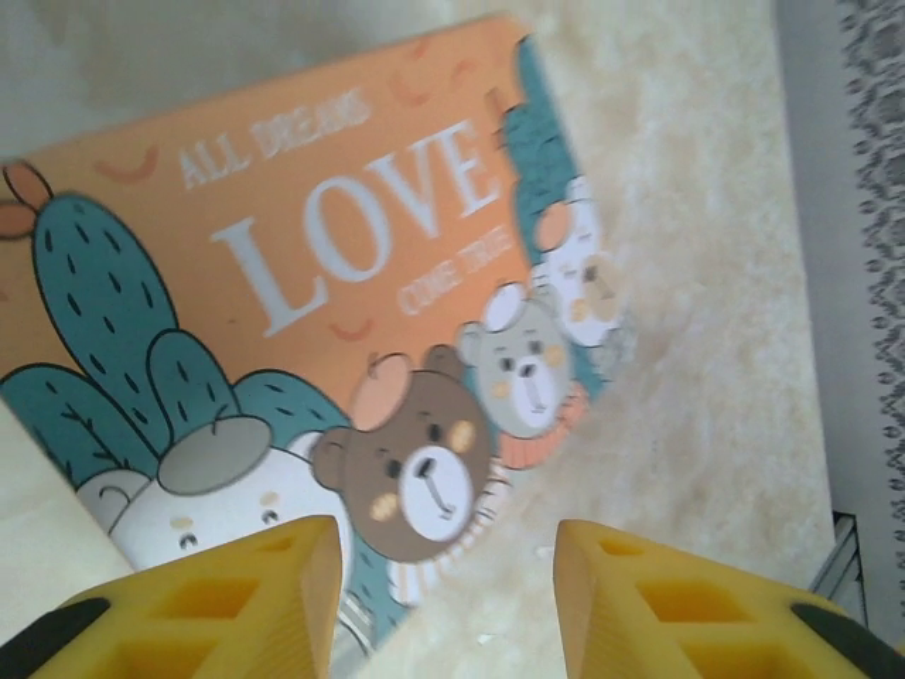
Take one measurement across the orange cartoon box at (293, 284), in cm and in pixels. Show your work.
Real size ≈ 13.1 cm
Edge pixels: (236, 92), (396, 624)
Apparent size = √((396 − 236)² + (624 − 92)²) = 556 px
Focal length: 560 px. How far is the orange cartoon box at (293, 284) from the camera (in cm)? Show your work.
Depth = focal length × real size ÷ apparent size = 560 × 13.1 ÷ 556 = 13.2 cm
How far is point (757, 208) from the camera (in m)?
0.481
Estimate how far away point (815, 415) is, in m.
0.559
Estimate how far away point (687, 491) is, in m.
0.386
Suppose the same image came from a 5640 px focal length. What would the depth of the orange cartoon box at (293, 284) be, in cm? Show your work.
Depth = focal length × real size ÷ apparent size = 5640 × 13.1 ÷ 556 = 132.9 cm
